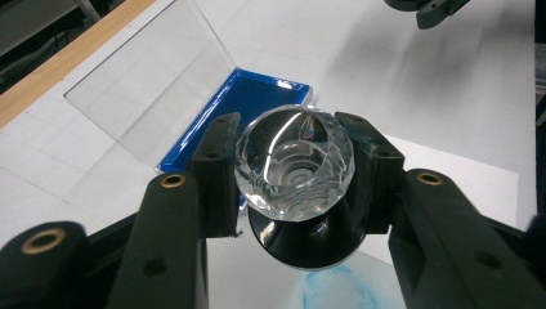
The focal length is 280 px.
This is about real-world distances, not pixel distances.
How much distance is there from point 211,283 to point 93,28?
462 mm

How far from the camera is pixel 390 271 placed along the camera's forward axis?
0.184m

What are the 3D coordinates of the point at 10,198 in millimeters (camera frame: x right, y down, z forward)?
(-240, 40, 254)

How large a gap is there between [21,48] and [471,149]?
1923 mm

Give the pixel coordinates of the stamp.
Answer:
[295,165]

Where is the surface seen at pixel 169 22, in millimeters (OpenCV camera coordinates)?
(-89, -113, 237)

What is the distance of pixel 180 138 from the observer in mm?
248

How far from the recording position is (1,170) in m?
0.275

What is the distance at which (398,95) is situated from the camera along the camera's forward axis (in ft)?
0.879

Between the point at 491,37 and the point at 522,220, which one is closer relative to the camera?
the point at 522,220

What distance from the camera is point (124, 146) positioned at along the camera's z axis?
223mm

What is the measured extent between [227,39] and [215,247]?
0.264 meters

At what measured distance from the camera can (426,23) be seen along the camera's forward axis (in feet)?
0.692

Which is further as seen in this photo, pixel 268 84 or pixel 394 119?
pixel 268 84

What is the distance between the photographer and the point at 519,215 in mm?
193

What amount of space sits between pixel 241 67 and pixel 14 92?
0.323 metres

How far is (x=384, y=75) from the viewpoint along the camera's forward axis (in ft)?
0.937
